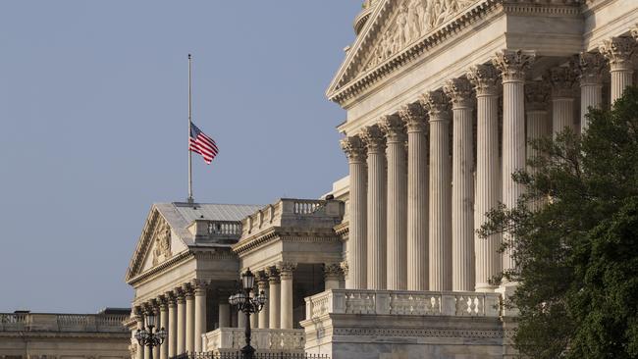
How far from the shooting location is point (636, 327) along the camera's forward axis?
57.0 metres

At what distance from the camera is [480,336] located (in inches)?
3061

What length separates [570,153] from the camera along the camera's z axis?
67438 mm

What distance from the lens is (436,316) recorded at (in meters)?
77.3

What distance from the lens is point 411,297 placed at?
7800 centimetres

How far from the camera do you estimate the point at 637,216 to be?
59.0m

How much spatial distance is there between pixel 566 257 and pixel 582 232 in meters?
1.88

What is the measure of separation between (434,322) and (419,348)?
1.20 metres

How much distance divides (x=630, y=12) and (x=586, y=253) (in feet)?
68.4

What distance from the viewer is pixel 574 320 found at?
62031 mm

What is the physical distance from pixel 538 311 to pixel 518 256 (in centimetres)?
223

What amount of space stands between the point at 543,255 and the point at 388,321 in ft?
38.1

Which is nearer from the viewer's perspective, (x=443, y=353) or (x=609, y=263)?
(x=609, y=263)

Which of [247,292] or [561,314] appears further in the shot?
[247,292]

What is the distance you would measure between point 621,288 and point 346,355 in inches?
764

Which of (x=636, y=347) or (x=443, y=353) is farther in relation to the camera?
(x=443, y=353)

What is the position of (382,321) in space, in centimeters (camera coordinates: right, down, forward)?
(225, 504, 7638)

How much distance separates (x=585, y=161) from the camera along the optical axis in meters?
65.4

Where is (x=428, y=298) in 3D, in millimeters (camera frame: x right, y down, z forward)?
(3984, 4341, 78188)

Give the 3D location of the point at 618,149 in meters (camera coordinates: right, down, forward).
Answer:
(9.07, -0.91, 64.94)

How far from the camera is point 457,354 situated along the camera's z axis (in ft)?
253
